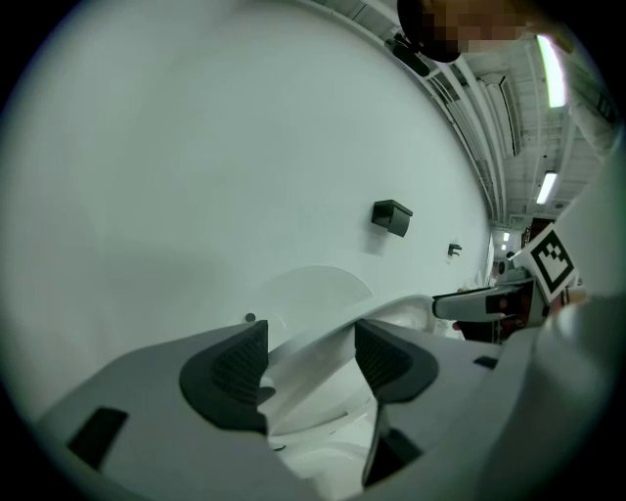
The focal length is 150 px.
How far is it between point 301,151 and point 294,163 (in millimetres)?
60

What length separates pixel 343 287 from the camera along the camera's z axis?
0.278m

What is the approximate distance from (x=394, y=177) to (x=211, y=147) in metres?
0.826

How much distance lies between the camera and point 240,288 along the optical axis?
468 mm

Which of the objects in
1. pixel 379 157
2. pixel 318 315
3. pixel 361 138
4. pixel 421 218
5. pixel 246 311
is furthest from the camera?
pixel 421 218

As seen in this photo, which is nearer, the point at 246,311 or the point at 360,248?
the point at 246,311

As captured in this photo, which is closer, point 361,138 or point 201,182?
point 201,182

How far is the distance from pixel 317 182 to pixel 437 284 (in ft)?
4.571

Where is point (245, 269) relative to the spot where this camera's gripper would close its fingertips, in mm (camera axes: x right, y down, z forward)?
(-230, 14, 356)

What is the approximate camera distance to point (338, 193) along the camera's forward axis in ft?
1.841

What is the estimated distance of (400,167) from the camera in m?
0.689

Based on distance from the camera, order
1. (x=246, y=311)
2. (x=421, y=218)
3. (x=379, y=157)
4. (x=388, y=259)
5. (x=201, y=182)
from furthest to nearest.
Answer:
(x=421, y=218), (x=388, y=259), (x=379, y=157), (x=201, y=182), (x=246, y=311)

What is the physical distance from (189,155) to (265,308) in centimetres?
51.6

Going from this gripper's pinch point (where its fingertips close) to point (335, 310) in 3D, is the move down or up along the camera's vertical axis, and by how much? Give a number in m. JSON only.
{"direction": "down", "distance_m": 0.064}

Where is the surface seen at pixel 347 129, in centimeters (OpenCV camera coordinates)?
(16.0, -52.8, 53.3)

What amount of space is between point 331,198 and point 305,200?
0.107 m

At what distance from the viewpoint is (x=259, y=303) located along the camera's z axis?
0.685 feet

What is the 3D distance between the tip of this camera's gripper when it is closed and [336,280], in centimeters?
16.6

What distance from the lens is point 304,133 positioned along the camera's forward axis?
0.469 meters

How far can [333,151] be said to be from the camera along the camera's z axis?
20.60 inches

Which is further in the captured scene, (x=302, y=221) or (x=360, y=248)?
(x=360, y=248)

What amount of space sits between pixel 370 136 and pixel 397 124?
1.035 ft

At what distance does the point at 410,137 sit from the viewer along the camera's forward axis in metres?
0.705

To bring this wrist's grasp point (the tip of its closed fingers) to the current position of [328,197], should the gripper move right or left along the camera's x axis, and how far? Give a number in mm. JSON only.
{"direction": "right", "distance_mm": 56}

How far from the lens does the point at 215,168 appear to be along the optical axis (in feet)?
1.247

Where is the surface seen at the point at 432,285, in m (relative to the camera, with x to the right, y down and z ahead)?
(1.048, 0.311, 1.042)

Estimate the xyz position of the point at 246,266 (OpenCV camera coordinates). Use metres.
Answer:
(-0.216, 0.058, 0.467)
